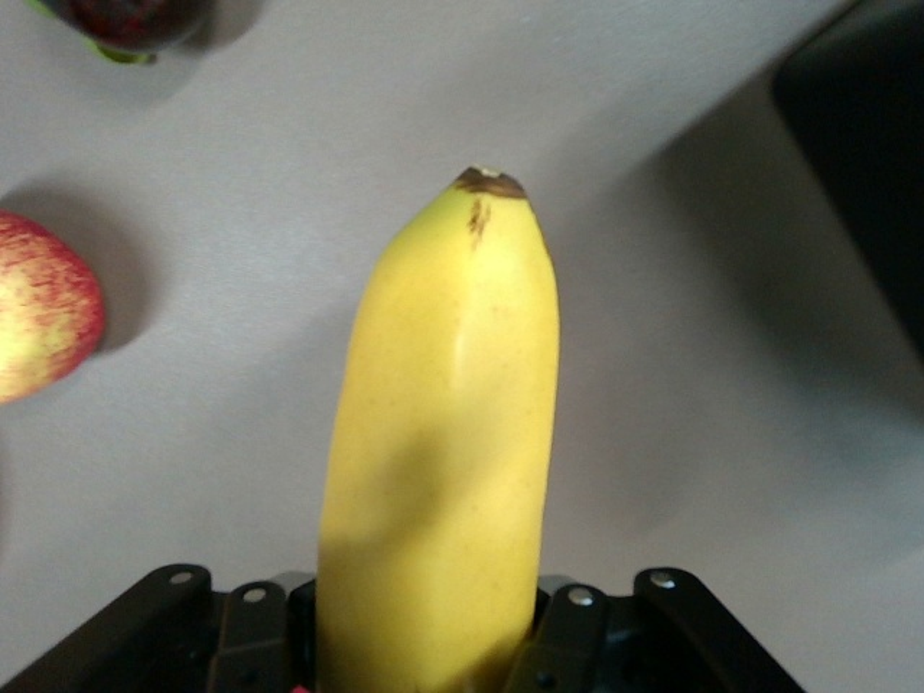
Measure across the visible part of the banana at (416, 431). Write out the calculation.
Real span ≈ 4.3 cm
Opposite edges: (334, 423), (550, 445)
Span in pixels = √((550 − 334)² + (445 − 423)²) = 217 px
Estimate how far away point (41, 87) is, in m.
0.22
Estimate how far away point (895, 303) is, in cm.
25.0
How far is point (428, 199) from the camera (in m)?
0.23
